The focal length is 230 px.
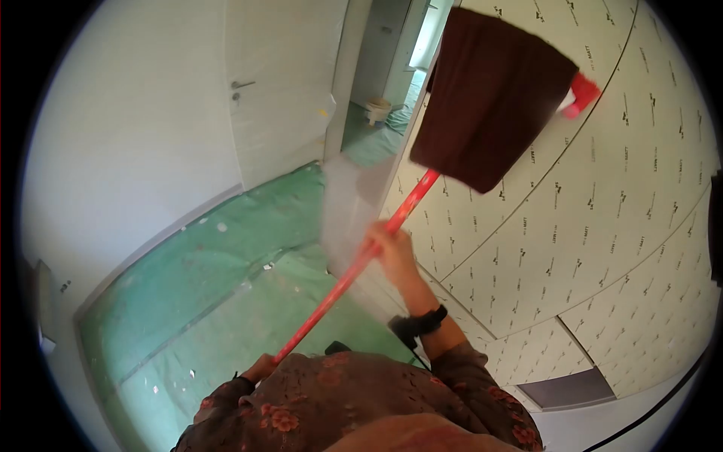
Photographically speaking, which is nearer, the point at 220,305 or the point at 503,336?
the point at 503,336

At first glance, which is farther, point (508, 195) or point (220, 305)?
point (220, 305)

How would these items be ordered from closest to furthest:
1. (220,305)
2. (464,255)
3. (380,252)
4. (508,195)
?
(380,252), (508,195), (464,255), (220,305)

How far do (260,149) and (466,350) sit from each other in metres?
1.717

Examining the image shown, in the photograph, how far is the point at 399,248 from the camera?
1.257 ft

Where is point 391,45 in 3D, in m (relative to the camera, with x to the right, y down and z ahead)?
(0.222, -2.217, 2.142)

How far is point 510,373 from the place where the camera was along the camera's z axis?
2.689ft

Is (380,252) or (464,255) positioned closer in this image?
(380,252)

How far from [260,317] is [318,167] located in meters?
1.486

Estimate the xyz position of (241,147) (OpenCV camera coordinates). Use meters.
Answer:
(-0.920, -0.575, 1.358)

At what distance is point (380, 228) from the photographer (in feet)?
1.276

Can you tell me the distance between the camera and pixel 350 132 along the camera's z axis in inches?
100.10

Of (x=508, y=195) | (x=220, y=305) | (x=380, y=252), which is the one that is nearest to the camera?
(x=380, y=252)

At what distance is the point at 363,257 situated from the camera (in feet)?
1.348

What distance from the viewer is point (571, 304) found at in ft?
1.572

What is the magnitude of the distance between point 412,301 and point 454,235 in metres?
0.405

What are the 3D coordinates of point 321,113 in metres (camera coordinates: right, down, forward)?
(-0.401, -0.896, 1.610)

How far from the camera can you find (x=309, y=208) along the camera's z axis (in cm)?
182.8

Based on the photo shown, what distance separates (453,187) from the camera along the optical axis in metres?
0.639

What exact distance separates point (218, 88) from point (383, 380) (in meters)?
1.561

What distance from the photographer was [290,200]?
1.816 m

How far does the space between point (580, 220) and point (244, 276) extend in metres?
1.762

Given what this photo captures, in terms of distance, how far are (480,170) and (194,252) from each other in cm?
185.9
